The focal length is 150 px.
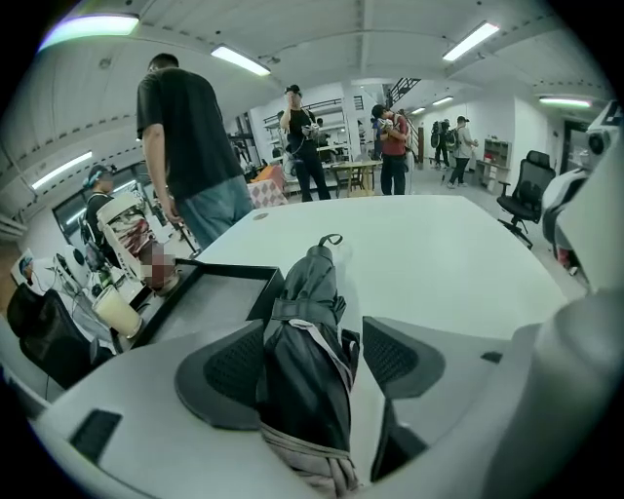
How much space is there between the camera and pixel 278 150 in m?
3.13

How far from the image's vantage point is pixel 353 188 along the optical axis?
2198mm

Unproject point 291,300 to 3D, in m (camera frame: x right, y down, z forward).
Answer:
(-0.020, 0.045, 0.120)

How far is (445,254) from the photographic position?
0.20 m

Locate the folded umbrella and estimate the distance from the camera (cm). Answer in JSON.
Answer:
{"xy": [310, 284], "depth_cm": 13.4}

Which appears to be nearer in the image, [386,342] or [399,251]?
[386,342]

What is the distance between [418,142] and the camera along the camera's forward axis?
12.796 ft

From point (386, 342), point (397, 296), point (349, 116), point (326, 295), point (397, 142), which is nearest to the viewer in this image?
point (386, 342)

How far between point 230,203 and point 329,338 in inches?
29.81

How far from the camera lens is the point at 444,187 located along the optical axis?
2509 mm

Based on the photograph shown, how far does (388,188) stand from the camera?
2135 millimetres

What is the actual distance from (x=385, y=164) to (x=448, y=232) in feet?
7.00

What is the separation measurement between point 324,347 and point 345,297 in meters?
0.10

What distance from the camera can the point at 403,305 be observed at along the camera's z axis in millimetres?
154

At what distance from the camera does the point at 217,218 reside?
0.61 metres

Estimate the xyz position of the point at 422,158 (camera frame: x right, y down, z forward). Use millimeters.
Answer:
(3875, -3221, 4096)

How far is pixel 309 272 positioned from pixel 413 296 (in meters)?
0.13

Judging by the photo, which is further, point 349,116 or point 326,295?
point 349,116
